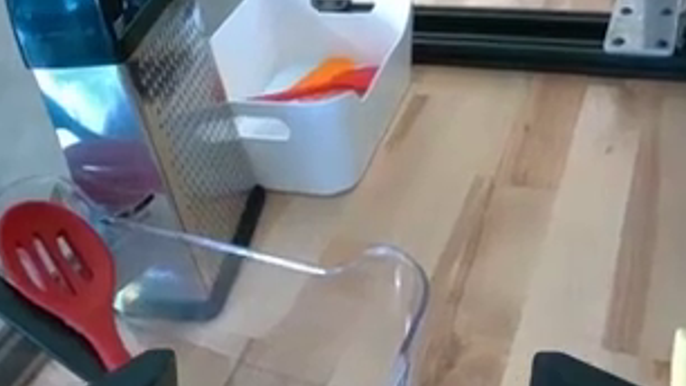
Operator: Which is nearer to the camera, would you say: the spot at (x=561, y=328) or the spot at (x=232, y=171)? Return JSON.
Robot: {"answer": "spot at (x=561, y=328)"}
Operator: Need depth of the spot at (x=350, y=369) from the camera. Use centimetres. Return JSON.
Robot: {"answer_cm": 39.9}
Operator: how far away is the spot at (x=458, y=301) from the camera in this shot
Use centimetres. Return JSON.
Robot: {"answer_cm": 43.0}
Operator: Find the distance between the spot at (x=541, y=180) and the camera. Use centimetres. Return JSON.
Robot: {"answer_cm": 50.8}
Operator: Hey, which is nearer the camera, the spot at (x=220, y=200) or the spot at (x=492, y=48)? Return JSON.
Robot: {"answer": "spot at (x=220, y=200)"}
